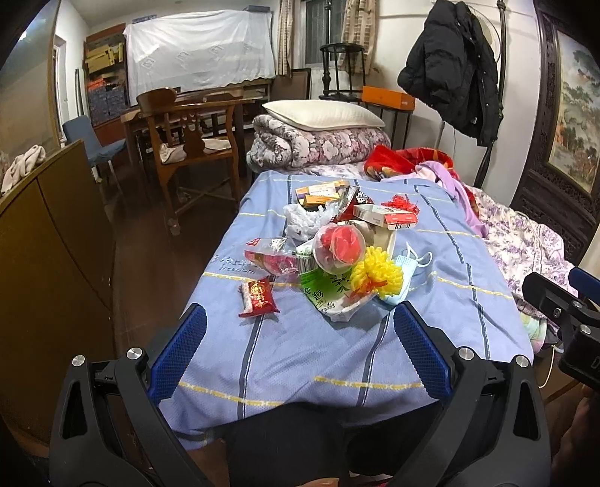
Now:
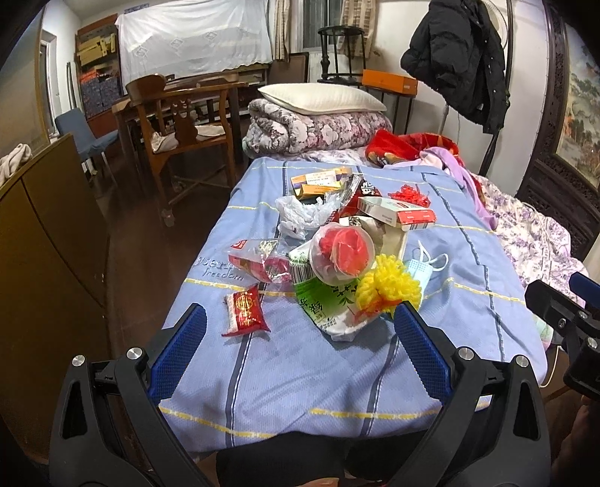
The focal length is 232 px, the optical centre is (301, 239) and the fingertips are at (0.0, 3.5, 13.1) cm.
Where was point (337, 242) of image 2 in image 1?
[335, 236]
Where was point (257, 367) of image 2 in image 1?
[267, 343]
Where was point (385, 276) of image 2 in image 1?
[372, 262]
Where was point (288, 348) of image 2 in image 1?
[295, 327]
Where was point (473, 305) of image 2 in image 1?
[456, 297]
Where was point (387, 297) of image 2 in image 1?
[375, 279]
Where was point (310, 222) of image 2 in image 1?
[312, 226]
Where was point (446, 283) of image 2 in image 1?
[430, 276]
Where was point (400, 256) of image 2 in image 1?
[388, 251]
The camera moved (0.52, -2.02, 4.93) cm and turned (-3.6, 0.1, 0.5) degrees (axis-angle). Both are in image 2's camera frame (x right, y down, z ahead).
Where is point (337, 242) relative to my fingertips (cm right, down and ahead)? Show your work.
Match in image 1: (335, 236)
Lens distortion: small
Corrected for the turn = (335, 236) rotated by (3.6, -0.1, -0.5) degrees = (335, 221)
Parallax in y = 221 - 242 = -21 px
Pixels from centre = 221 - 239 = -18 px
Depth = (focal length × move down - pixels from centre × move ahead) / parallax = (232 × (-2.02) - (-18) × 4.93) / (-21) = (-468.64 - (-88.74)) / (-21) = -379.9 / (-21) = 18.1 cm
Right of the camera = (x - centre x) × depth / focal length = (337 - 301) × 18.1 / 232 = 2.8 cm
Down from the camera = (y - centre y) × depth / focal length = (242 - 239) × 18.1 / 232 = 0.2 cm
Offset = (right, down, depth) - fingertips = (2.8, 0.2, 18.1) - (0.0, 3.5, 13.1) = (2.8, -3.3, 5.0) cm
Between the fingers? no
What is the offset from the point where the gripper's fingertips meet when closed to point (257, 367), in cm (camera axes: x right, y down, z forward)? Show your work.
Match in image 1: (267, 343)
Lens distortion: too large to triangulate
Depth ≈ 18.5 cm
Right of the camera ≈ -4.0 cm
Down from the camera ≈ 11.7 cm
Offset = (right, down, depth) - fingertips = (-4.0, 11.7, 18.5) - (0.0, 3.5, 13.1) = (-4.0, 8.2, 5.4) cm
Between the fingers? no
